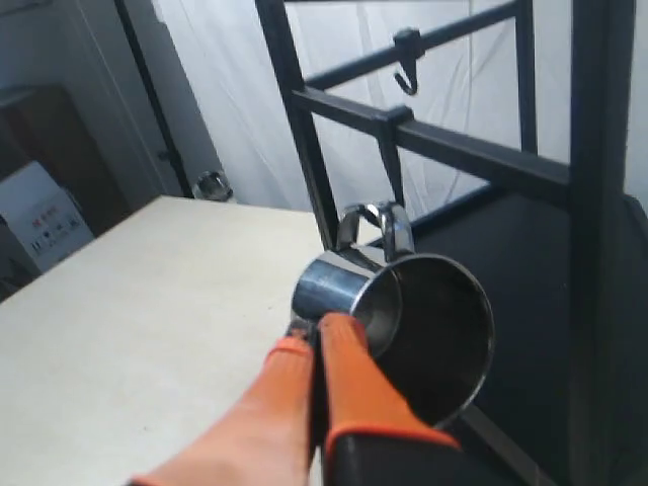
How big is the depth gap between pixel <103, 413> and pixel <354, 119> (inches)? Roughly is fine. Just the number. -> 13
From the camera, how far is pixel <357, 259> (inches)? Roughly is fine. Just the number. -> 10
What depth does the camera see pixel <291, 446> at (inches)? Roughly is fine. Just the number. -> 3
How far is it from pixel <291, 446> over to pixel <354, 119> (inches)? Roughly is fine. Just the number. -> 8
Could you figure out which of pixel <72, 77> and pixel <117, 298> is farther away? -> pixel <72, 77>
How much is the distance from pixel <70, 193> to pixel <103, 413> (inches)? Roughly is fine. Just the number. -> 56
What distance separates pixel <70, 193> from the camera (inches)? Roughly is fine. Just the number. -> 71
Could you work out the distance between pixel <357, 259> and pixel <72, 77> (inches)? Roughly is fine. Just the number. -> 72
